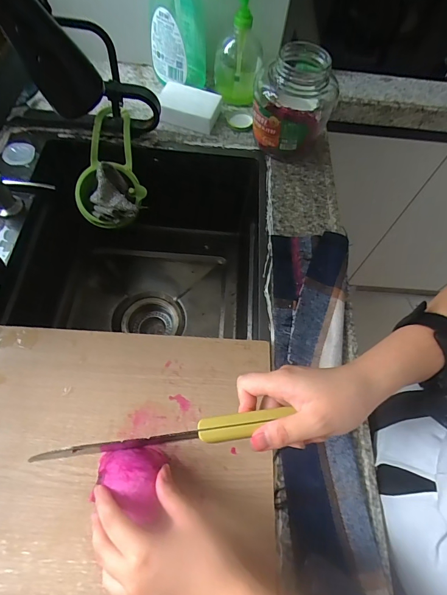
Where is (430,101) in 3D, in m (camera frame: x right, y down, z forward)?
(0.434, -0.412, 0.734)

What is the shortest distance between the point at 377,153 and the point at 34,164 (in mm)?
742

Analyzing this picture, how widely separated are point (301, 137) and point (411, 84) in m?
0.42

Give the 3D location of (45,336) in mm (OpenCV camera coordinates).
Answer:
(-213, 46, 418)

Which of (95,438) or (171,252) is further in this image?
(171,252)

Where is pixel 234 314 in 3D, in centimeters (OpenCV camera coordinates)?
(2.2, 3.3, 67.9)

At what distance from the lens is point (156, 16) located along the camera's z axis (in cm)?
56.8

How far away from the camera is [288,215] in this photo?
21.53 inches

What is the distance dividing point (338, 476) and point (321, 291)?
0.735ft

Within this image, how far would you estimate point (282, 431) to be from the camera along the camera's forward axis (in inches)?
10.55

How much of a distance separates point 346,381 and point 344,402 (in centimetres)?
1.7

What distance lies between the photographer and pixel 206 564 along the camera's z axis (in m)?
0.26

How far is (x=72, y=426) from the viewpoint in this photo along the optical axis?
37.6 cm

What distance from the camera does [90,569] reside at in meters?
0.32

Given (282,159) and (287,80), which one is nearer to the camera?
(287,80)

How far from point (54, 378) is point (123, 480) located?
0.496 feet

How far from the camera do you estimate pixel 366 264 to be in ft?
4.30

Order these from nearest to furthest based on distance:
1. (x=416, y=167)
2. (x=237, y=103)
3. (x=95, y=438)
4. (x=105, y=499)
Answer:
(x=105, y=499) < (x=95, y=438) < (x=237, y=103) < (x=416, y=167)

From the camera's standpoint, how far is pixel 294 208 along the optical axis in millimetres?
555

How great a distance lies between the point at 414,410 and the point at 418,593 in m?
0.17

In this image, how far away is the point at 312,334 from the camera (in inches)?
17.63

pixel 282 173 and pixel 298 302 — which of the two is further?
pixel 282 173

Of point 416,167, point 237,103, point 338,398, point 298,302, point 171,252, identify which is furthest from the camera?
point 416,167
